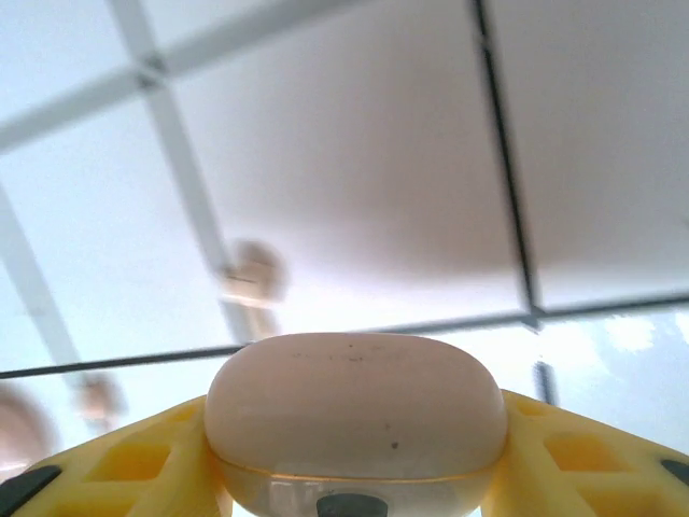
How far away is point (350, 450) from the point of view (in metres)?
0.06

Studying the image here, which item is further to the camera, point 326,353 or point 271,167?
point 271,167

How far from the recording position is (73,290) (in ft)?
0.59

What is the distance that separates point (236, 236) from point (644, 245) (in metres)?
0.12

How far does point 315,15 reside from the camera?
11.6 cm

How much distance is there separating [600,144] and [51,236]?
198mm

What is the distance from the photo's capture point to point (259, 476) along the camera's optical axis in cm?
6.5

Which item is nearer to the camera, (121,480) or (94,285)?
(121,480)

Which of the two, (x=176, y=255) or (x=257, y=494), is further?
(x=176, y=255)

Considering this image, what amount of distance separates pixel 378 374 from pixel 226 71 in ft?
0.35

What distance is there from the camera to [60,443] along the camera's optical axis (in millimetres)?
219

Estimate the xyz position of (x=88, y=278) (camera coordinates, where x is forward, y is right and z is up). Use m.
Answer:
(0.175, -0.106, -0.006)

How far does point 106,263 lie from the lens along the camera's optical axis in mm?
169

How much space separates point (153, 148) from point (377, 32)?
8.4 centimetres

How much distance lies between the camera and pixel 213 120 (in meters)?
0.14

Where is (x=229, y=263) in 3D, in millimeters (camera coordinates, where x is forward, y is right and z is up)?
(151, -41, 0)

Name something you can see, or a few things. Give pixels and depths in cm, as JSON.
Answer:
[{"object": "pale pink rounded charging case", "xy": [355, 404], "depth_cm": 6.4}]

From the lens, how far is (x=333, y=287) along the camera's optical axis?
0.464ft
